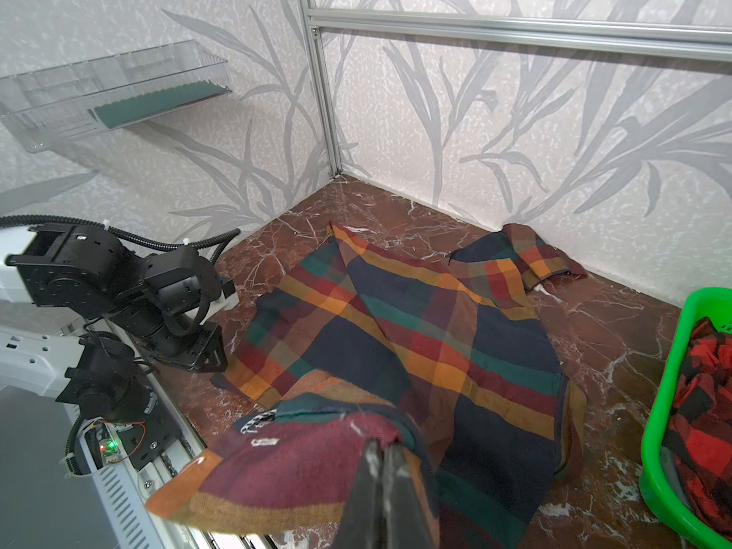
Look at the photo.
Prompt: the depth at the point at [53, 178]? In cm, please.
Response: It's about 60.1 centimetres away.

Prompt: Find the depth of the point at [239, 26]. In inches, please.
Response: Estimated at 28.3 inches.

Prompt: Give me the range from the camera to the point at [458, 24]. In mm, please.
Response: It's roughly 574 millimetres from the lens.

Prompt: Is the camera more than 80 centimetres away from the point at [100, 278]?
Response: No.

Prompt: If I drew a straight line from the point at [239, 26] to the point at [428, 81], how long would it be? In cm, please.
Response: Just about 44.5 centimetres.

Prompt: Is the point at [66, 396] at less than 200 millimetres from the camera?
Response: No.

